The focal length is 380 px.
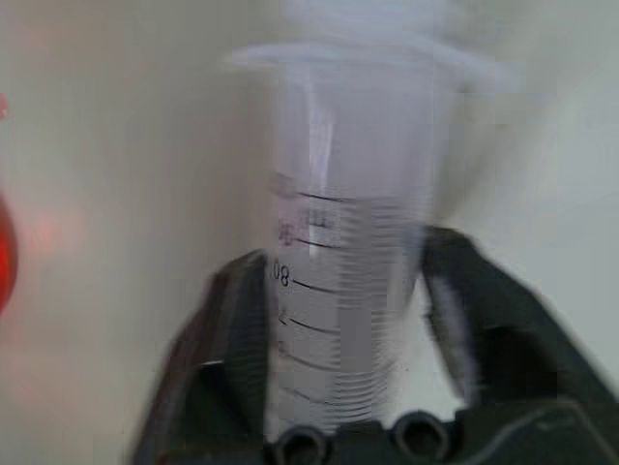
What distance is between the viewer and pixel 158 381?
0.065m

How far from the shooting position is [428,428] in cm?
6.4

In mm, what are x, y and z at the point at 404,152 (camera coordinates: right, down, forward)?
(21, -16, 79)

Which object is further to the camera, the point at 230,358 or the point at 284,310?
the point at 284,310

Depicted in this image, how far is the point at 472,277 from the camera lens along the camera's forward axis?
0.075 meters

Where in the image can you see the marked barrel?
(348, 291)

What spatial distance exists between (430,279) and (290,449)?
42 millimetres

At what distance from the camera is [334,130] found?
0.074 meters

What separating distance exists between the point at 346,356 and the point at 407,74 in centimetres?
6.3

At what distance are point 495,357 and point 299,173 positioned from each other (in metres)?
0.051

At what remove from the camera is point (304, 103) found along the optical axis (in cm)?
7.5

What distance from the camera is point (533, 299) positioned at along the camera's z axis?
7.0 cm

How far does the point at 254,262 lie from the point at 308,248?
12 millimetres

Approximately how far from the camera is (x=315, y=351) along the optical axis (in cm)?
9.0

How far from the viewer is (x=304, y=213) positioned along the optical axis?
3.18 inches

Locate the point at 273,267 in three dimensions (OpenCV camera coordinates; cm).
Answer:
(-0.7, 0.8, 8.7)
